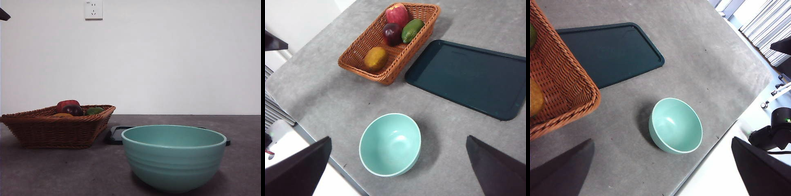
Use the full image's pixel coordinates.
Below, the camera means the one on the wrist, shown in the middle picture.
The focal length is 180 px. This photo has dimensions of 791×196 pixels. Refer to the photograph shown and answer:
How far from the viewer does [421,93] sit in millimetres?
441

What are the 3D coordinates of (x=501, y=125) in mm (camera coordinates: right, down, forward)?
(191, 52, 344)

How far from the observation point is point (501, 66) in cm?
41.0

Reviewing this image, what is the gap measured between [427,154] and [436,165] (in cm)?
2.7

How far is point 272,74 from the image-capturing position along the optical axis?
0.714 metres

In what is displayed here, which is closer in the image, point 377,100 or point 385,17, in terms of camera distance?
point 377,100

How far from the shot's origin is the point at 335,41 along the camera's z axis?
27.84 inches

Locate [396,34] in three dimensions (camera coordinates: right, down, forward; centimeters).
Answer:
(-0.8, -17.7, 52.0)

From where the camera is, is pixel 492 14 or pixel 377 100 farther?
pixel 492 14

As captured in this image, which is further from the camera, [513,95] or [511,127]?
[513,95]

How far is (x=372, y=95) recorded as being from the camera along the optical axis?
48.7 centimetres

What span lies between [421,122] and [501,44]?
275mm

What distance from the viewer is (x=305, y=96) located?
57.2 cm

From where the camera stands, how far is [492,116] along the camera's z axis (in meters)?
0.354

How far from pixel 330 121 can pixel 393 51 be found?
265 mm

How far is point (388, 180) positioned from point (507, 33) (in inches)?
17.60

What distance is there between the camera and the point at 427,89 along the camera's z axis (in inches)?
17.22

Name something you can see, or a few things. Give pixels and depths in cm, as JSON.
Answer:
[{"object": "brown wicker basket", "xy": [424, 30], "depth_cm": 47.6}, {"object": "golden fruit", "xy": [376, 58], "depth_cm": 48.9}, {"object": "grey desk", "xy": [330, 94], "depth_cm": 54.4}, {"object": "dark purple fruit", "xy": [391, 33], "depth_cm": 51.6}, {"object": "plate", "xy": [469, 77], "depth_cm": 42.0}, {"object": "red fruit", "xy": [397, 14], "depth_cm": 54.2}]
